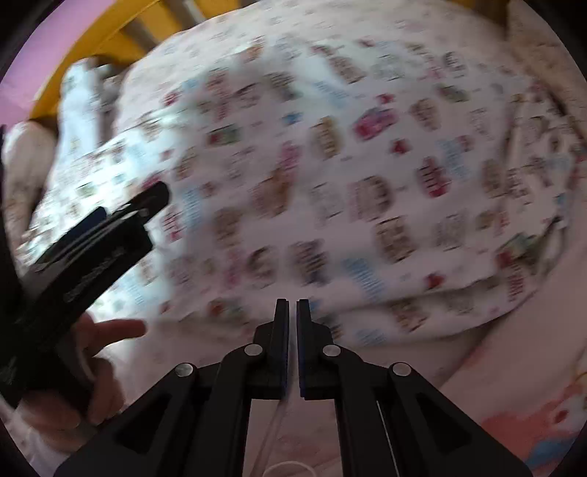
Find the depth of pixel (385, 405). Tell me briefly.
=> In camera coordinates, pixel (385, 405) has a depth of 2.2 inches.
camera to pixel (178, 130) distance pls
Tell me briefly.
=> The camera sees pixel (178, 130) at a depth of 6.9 inches.
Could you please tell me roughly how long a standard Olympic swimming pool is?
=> 50 metres
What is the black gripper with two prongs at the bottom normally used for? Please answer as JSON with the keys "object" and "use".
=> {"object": "black gripper", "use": "grasping and holding objects"}
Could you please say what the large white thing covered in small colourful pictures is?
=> A piece of patterned fabric
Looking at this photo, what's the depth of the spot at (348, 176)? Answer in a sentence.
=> From the look of it, the spot at (348, 176) is 5.7 inches from the camera.
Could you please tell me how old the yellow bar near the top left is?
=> I'm afraid the photo can't show how old the yellow bar is.
